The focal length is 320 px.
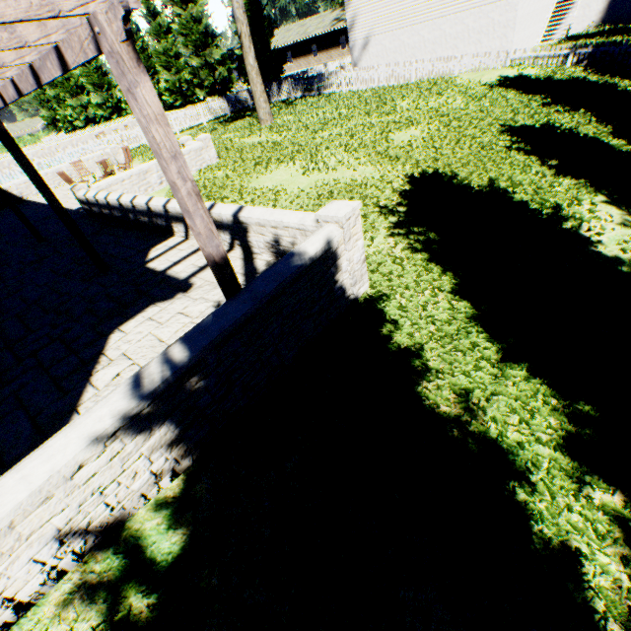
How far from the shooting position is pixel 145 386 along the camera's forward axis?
258 centimetres

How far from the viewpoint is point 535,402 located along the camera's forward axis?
3.59 m

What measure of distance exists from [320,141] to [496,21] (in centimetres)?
1371

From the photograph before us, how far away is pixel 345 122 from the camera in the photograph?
46.1 feet

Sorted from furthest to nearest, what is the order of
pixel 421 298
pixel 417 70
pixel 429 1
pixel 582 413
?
pixel 417 70 → pixel 429 1 → pixel 421 298 → pixel 582 413

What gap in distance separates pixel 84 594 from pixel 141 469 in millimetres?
877

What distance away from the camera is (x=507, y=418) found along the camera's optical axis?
11.5 feet

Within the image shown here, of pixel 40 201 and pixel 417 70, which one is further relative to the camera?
pixel 417 70

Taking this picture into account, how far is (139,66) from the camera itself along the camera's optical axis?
2.19 m

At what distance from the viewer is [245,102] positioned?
97.9 ft

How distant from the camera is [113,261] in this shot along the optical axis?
700 cm

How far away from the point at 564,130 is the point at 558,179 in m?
3.33

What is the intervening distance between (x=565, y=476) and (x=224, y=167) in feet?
42.8

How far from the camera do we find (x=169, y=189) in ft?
36.3

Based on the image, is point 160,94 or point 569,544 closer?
point 569,544

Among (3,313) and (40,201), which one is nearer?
(3,313)

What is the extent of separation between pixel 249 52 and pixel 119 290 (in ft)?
53.5

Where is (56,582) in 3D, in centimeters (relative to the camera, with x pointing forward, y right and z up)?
(241, -198, -204)

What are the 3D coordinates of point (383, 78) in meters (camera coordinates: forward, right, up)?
(20.38, 4.36, 15.31)

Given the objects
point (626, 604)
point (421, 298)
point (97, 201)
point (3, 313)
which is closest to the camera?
point (626, 604)

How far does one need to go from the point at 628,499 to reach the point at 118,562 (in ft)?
14.6

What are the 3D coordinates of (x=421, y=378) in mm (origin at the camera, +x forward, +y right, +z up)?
(3943, 1325, -783)

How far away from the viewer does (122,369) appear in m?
4.09
